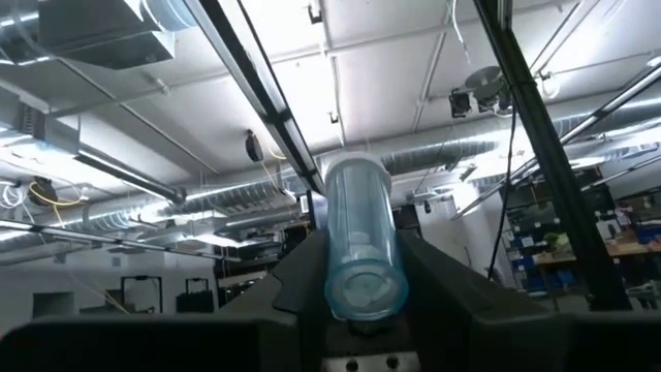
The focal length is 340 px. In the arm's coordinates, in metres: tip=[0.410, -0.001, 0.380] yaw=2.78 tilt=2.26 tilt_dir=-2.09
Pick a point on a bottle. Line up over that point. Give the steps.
Bottle: pixel (358, 237)
Going straight down, the gripper lands at: (363, 247)
Gap right in the picture ≈ -0.003 m
Gap up in the picture ≈ -0.017 m, ignoring height (the point only appears above the landing spot because of the viewpoint)
Picture right, in the arm's axes = (cos(yaw), sin(yaw)) = (cos(2.78), sin(2.78)) = (-0.935, 0.354)
Picture up, in the arm's axes = (-sin(yaw), cos(yaw)) = (-0.354, -0.935)
Move = gap right × picture right + gap up × picture up = -0.003 × (-0.935, 0.354) + (-0.017) × (-0.354, -0.935) = (0.009, 0.015) m
Goal = tip + move = (0.410, -0.001) + (0.009, 0.015) = (0.419, 0.014) m
Length of the move = √(0.009² + 0.015²) = 0.017 m
Lined up before moving (within 0.02 m)? 0.017 < 0.02, so yes
